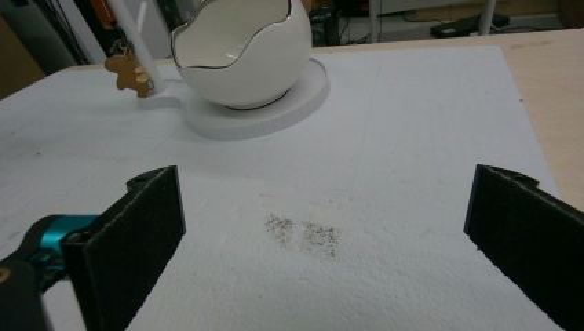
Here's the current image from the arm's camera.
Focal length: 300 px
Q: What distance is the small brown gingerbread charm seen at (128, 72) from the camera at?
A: 0.359 m
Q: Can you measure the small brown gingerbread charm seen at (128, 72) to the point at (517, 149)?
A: 0.398 m
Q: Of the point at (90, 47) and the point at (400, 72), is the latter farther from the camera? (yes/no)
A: No
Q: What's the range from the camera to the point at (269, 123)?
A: 0.281 m
